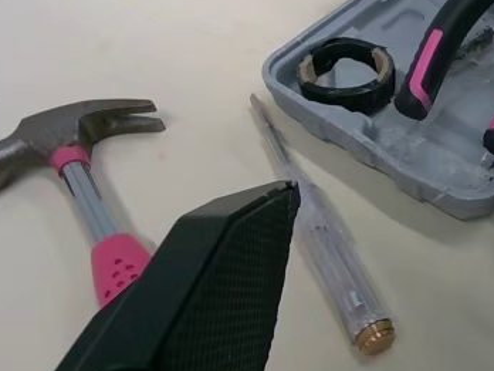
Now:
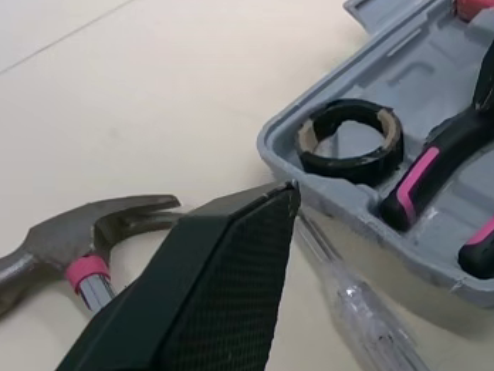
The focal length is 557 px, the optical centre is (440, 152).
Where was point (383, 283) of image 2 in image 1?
[376, 197]
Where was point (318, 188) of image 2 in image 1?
[319, 113]
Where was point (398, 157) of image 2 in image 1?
[390, 90]
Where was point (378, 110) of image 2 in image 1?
[372, 48]
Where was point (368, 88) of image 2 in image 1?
[363, 30]
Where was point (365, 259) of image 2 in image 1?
[360, 176]
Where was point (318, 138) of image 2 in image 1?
[317, 73]
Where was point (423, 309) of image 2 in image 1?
[411, 218]
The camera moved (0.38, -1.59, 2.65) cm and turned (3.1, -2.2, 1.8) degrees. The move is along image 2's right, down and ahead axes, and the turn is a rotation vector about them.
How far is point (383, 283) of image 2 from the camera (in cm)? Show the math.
Match in image 1: (376, 197)
Lens distortion: small
Without the rotation = (376, 197) rotated by (-3.1, 2.2, -1.8) degrees = (399, 229)
Parallax in y = 229 - 283 = -54 px
Pixels from centre = 229 - 152 = 77 px
Depth = (focal length × move down - pixels from centre × move ahead) / parallax = (557 × (-1.59) - 77 × 2.65) / (-54) = (-885.63 - 204.05) / (-54) = -1089.68 / (-54) = 20.2 cm
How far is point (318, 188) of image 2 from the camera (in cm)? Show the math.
Match in image 1: (319, 113)
Lens distortion: small
Without the rotation = (319, 113) rotated by (-3.1, 2.2, -1.8) degrees = (341, 147)
Parallax in y = 147 - 188 = -41 px
Pixels from centre = 147 - 152 = -5 px
Depth = (focal length × move down - pixels from centre × move ahead) / parallax = (557 × (-1.59) - (-5) × 2.65) / (-41) = (-885.63 - (-13.25)) / (-41) = -872.38 / (-41) = 21.3 cm
